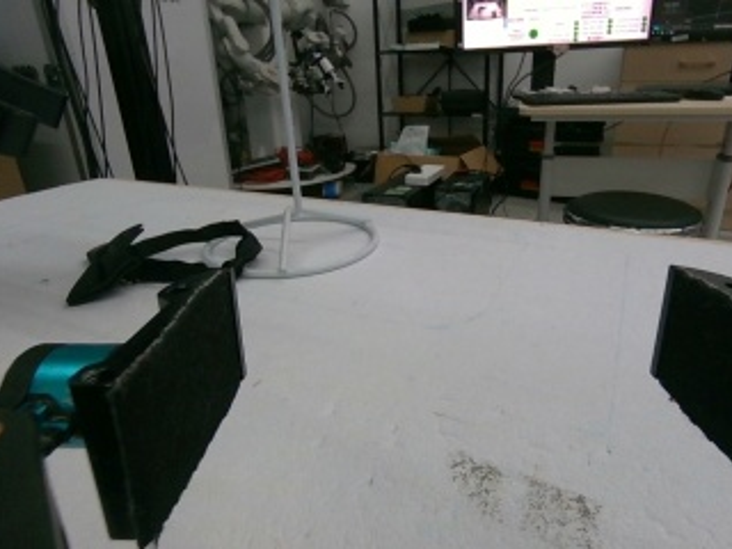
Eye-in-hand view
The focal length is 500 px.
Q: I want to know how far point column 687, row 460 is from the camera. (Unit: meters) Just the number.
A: 0.169
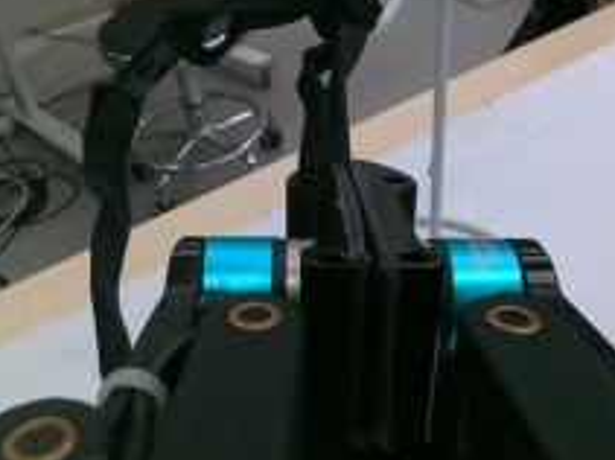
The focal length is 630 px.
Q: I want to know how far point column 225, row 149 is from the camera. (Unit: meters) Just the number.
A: 1.607
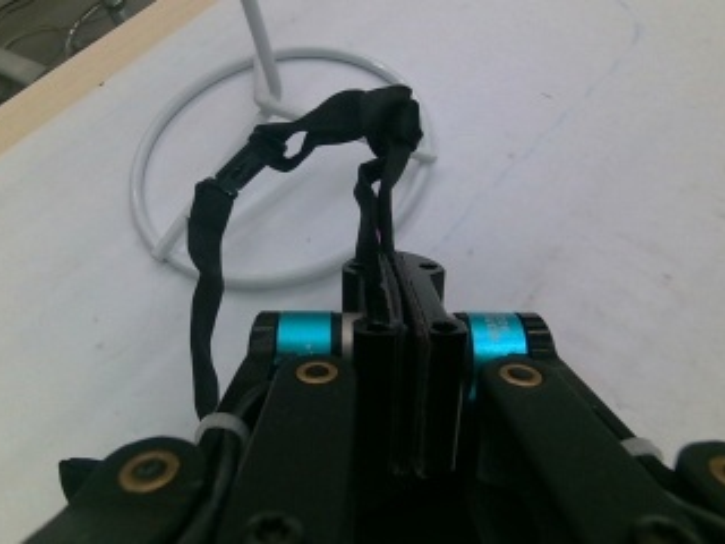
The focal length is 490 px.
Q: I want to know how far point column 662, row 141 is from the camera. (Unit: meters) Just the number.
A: 0.204
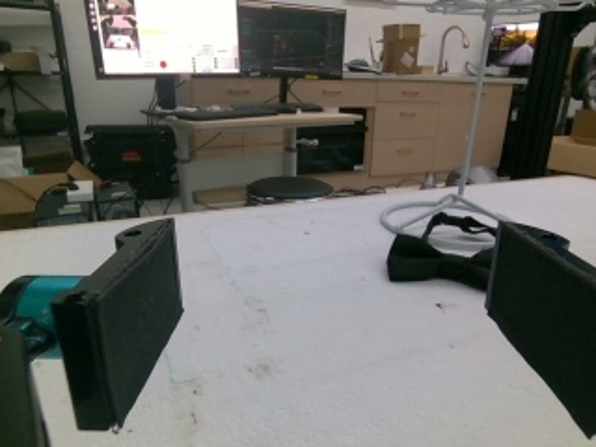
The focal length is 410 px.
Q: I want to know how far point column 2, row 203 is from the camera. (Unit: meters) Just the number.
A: 2.076
